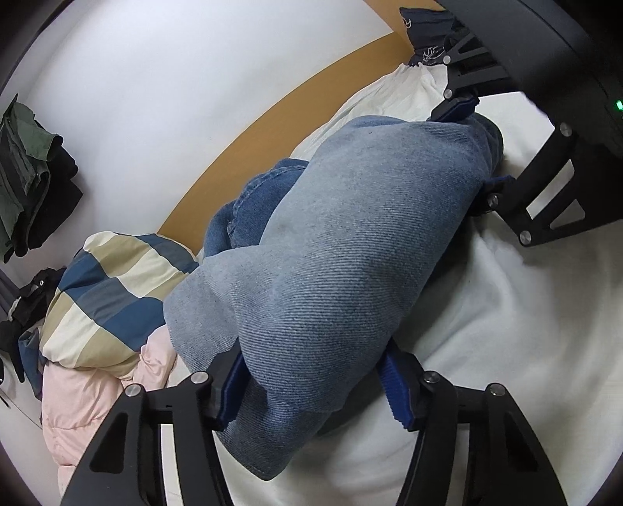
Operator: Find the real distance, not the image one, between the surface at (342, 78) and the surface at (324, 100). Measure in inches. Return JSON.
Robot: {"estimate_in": 5.9}
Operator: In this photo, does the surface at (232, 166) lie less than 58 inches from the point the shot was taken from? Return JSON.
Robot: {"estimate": true}
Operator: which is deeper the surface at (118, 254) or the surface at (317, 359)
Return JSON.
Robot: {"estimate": "surface at (118, 254)"}
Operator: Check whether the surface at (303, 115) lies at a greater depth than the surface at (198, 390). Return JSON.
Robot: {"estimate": true}
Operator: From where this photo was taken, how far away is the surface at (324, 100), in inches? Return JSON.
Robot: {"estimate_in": 32.7}
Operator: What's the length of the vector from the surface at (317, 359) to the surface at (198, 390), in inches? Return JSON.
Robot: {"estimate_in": 1.8}
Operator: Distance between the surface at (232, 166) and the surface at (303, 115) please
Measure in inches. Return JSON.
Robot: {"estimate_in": 14.3}
